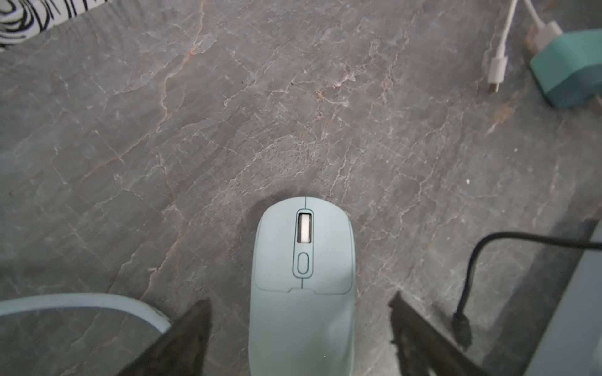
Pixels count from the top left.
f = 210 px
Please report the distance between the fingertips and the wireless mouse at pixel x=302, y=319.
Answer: 12mm, roughly.
